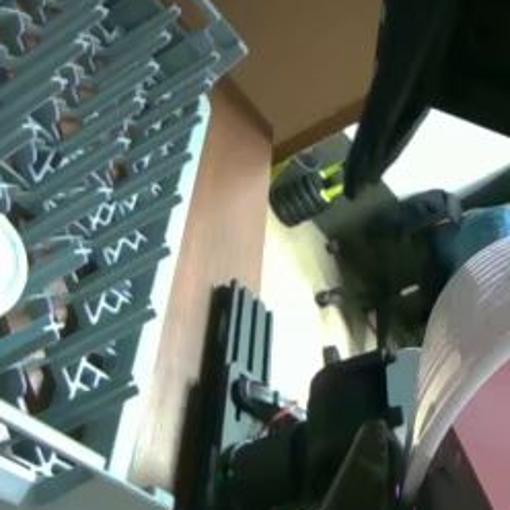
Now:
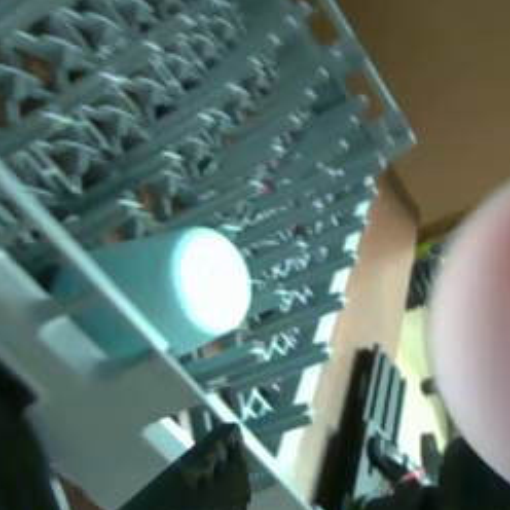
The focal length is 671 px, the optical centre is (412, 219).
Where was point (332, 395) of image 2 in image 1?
[188, 343]
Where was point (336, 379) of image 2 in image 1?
[191, 324]
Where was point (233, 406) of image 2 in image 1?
[57, 382]
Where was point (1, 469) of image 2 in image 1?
out of view
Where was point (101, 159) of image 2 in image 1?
out of view
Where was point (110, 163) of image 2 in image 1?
out of view
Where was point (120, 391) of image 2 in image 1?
out of view
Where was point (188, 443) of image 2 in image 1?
out of view
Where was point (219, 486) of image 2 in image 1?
on the gripper
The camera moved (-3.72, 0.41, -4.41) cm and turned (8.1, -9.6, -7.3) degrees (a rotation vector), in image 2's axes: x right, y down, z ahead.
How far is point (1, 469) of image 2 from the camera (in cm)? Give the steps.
Match in image 1: out of view, so can't triangulate
Depth by eye ≈ 30.8 cm
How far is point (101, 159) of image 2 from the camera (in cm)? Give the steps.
Match in image 1: out of view, so can't triangulate
Depth by eye ≈ 43.4 cm
